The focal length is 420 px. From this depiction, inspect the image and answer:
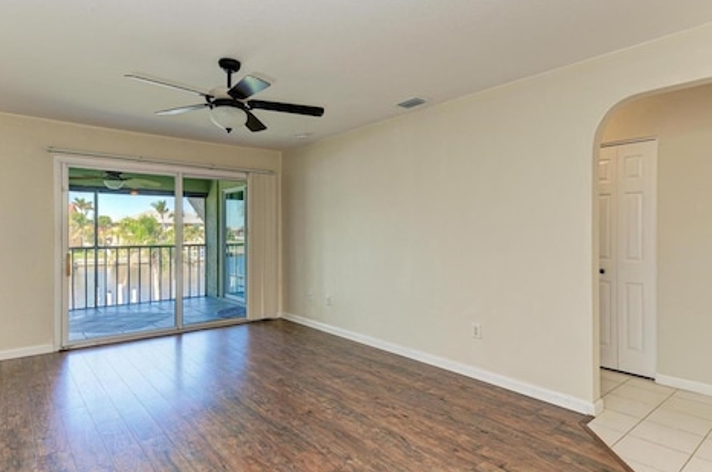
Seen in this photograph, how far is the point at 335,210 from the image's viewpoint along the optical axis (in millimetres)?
5450

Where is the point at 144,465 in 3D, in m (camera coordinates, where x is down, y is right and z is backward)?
(1.29, -1.20, -2.36)

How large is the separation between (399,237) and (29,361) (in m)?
4.02

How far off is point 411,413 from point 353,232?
99.1 inches

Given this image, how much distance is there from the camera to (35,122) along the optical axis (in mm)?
4431

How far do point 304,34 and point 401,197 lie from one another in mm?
2283

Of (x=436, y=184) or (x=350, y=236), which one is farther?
(x=350, y=236)

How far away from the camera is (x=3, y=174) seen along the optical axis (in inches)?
169

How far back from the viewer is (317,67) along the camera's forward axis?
3.09 metres

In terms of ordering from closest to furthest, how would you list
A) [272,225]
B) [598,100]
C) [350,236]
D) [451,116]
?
[598,100] → [451,116] → [350,236] → [272,225]

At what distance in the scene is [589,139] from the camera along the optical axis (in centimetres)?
305

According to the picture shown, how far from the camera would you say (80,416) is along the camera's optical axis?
117 inches

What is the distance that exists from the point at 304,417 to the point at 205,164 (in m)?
3.82

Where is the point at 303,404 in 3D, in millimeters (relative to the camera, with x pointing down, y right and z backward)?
(1287, -406, -3210)

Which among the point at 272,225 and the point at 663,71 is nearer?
the point at 663,71

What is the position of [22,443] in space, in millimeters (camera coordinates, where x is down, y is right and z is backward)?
(1290, -2075, -2578)

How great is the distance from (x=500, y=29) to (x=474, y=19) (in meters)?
0.24

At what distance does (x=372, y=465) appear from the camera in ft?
7.82

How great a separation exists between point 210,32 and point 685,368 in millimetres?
4387

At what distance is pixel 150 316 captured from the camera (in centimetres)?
584

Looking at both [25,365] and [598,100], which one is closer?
[598,100]

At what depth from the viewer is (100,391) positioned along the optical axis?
341cm

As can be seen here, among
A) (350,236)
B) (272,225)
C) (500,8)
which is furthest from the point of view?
(272,225)
